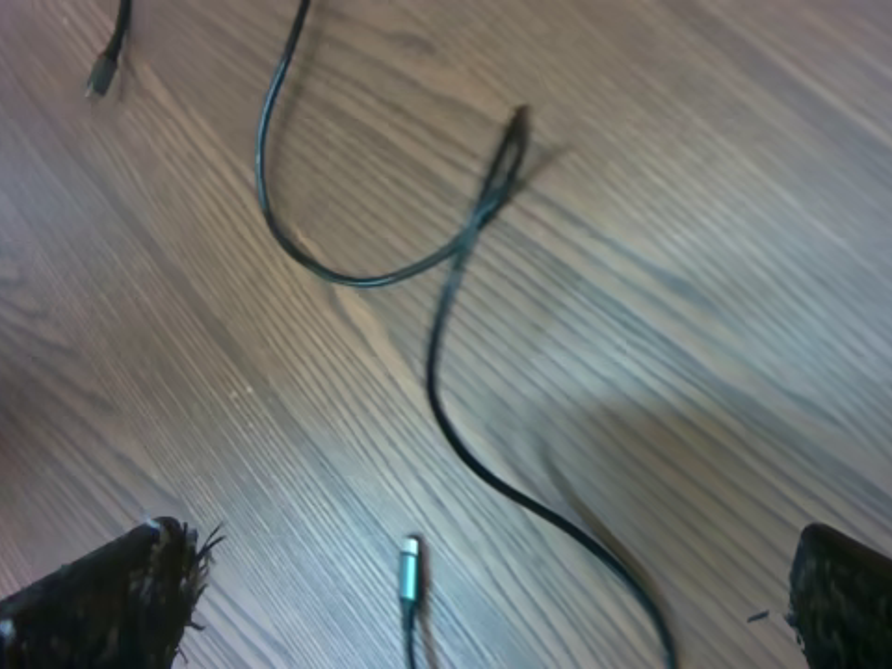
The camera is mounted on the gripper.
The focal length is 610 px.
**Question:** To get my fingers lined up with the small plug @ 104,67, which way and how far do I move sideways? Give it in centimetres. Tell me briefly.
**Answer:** I'd say 24.0 centimetres to the left.

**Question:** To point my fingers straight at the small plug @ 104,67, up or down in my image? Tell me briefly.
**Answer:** Go up.

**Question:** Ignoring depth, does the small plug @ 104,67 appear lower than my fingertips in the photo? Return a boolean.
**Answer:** False.

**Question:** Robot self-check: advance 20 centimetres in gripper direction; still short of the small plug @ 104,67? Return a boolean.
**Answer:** True

